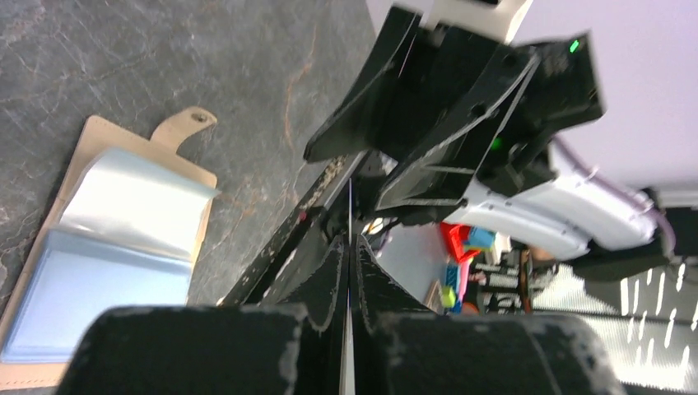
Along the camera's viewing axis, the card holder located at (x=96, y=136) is 0.226 meters out.
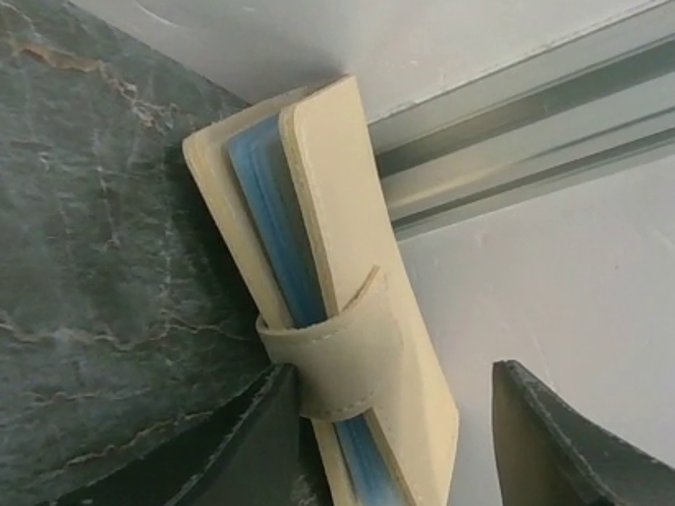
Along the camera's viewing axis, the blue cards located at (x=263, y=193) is 0.144 meters out.
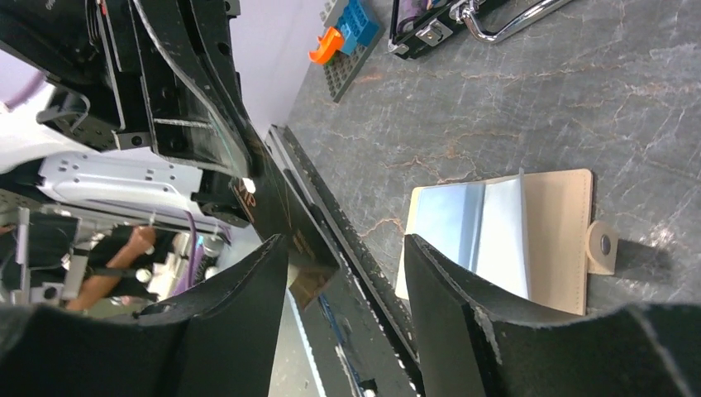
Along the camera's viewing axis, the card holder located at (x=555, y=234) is 0.224 meters out.
